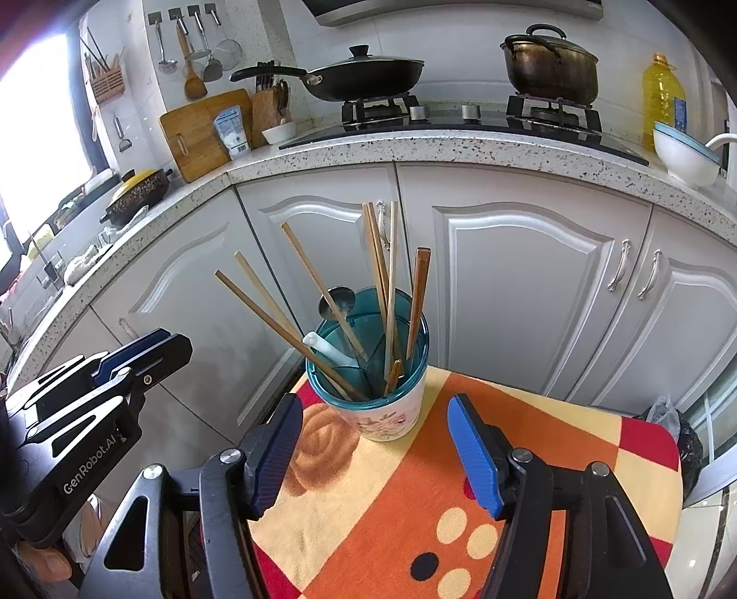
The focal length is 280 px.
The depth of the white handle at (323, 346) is 284 mm.
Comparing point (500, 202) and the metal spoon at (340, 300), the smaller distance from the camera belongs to the metal spoon at (340, 300).
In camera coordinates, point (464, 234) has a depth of 464 mm.
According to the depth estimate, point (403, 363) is 298 mm from the camera.
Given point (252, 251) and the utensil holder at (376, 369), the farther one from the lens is point (252, 251).
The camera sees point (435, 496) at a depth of 262 mm.
